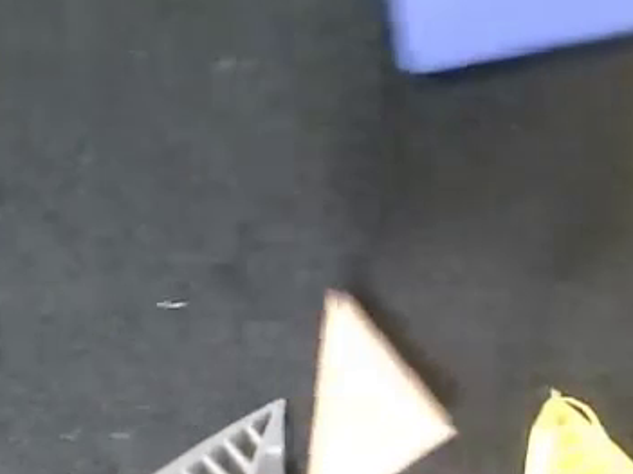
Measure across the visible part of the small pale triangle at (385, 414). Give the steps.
Real size: about 2.7 cm
Opposite edges: (314, 408), (452, 421)
Apparent size = sqrt((452 - 314)^2 + (421 - 408)^2) = 139 px
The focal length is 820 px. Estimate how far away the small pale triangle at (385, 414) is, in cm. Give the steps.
Depth = focal length * real size / apparent size = 820 * 2.7 / 139 = 15.9 cm
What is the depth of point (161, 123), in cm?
14.7
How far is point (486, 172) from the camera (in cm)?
14.5
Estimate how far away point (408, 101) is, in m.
0.143
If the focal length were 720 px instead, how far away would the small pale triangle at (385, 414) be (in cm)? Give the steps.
Depth = focal length * real size / apparent size = 720 * 2.7 / 139 = 14.0 cm
